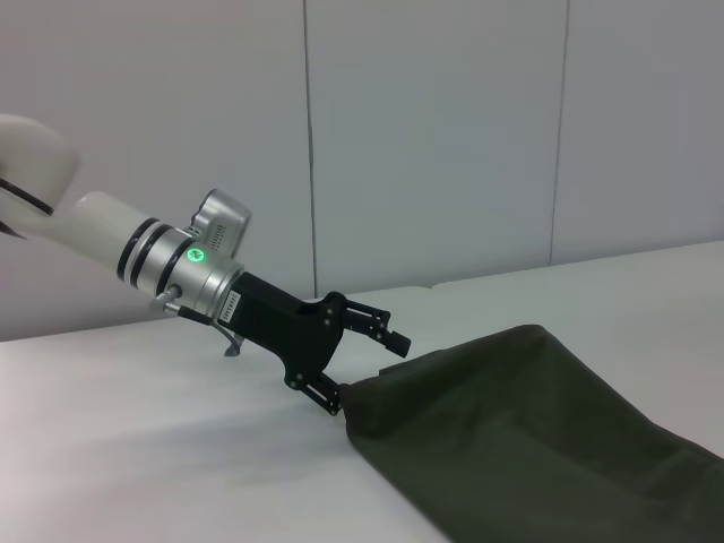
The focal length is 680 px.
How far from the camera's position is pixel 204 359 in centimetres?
72.2

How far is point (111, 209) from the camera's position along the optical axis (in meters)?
0.519

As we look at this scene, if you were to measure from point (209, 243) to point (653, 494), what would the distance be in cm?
37.3

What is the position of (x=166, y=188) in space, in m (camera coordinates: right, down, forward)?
(-0.243, -0.102, 0.827)

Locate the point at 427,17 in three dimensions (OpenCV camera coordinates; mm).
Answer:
(75, -328, 885)

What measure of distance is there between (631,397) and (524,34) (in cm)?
54.8

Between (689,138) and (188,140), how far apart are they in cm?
77.3

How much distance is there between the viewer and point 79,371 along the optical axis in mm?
696

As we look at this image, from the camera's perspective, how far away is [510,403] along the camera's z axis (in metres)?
0.592

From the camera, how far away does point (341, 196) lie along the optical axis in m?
0.910

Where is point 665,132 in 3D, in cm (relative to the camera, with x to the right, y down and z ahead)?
(46.1, -21.8, 107.4)

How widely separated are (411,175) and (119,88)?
383 mm

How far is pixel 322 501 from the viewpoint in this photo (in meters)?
0.472

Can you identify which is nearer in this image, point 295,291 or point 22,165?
point 22,165

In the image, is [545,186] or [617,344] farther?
[545,186]

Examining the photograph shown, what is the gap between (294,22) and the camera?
0.826m

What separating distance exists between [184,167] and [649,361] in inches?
22.15

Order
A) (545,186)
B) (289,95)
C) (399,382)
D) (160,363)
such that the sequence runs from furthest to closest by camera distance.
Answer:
1. (545,186)
2. (289,95)
3. (160,363)
4. (399,382)

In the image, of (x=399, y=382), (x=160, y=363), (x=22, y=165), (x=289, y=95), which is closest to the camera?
(x=22, y=165)

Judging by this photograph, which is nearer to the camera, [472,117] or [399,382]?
[399,382]

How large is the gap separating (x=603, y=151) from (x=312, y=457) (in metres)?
0.732

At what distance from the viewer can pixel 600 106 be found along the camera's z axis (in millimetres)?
1020

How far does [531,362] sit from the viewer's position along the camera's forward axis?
0.611 metres
